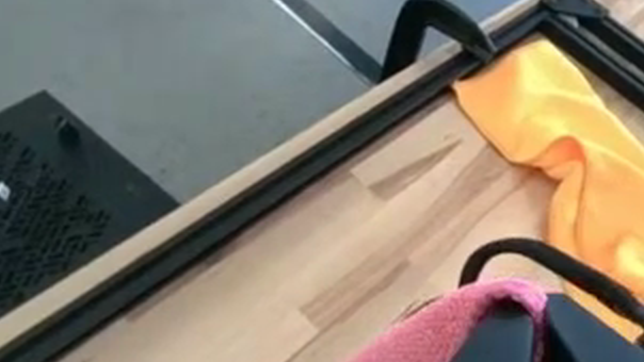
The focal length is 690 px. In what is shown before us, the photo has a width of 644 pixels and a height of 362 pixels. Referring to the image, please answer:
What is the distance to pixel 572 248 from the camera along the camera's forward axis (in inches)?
21.91

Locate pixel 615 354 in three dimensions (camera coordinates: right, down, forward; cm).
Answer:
(3.5, 2.1, 7.6)

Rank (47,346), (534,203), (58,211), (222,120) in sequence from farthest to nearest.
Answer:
1. (222,120)
2. (58,211)
3. (534,203)
4. (47,346)

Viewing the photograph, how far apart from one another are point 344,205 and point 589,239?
8.29 inches

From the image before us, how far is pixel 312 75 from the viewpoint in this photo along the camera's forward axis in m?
1.858

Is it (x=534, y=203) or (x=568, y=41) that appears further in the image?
(x=568, y=41)

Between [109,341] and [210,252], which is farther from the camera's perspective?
[210,252]

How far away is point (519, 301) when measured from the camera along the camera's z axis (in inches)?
3.83

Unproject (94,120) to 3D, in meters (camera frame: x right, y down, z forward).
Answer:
(-0.489, -0.132, 1.670)

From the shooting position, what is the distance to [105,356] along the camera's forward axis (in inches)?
18.36

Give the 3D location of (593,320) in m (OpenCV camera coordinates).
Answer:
(0.037, 0.019, 0.089)

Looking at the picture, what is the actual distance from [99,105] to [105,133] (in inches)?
3.26

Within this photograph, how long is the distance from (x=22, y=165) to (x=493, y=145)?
1.779ft

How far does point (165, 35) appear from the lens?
6.115 ft

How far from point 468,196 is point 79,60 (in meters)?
1.398

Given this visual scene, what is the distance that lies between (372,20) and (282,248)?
63.01 inches

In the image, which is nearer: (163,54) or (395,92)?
(395,92)

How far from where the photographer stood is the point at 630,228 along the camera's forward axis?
22.27 inches

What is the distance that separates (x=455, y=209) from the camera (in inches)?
22.54

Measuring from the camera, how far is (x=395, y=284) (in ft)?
1.710

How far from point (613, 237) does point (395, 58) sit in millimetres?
293

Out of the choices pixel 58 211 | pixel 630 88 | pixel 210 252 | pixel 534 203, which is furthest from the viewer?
pixel 58 211

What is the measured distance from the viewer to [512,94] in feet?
2.130
